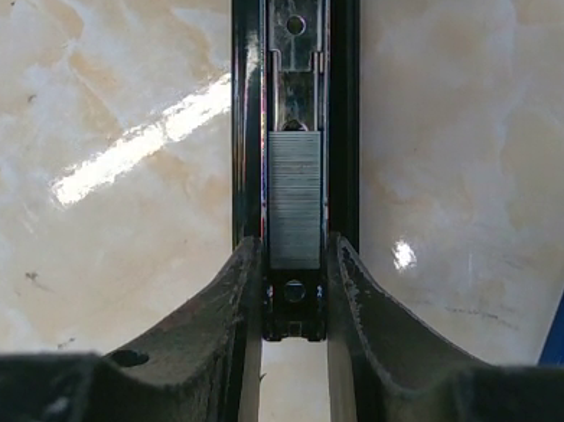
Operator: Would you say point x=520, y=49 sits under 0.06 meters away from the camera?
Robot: no
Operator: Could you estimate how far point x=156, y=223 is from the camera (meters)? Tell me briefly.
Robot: The z-distance from the camera to point x=156, y=223 is 0.170 meters.
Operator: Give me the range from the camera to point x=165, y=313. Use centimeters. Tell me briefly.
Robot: The camera sees point x=165, y=313 at a depth of 17.7 centimeters.
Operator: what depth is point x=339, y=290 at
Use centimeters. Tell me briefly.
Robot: In this image, the depth of point x=339, y=290 is roughly 10.7 centimeters.
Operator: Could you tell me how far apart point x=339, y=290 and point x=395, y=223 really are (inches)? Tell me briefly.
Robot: The distance of point x=339, y=290 from point x=395, y=223 is about 2.5 inches.
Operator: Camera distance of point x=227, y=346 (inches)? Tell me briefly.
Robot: Point x=227, y=346 sits 3.3 inches from the camera.
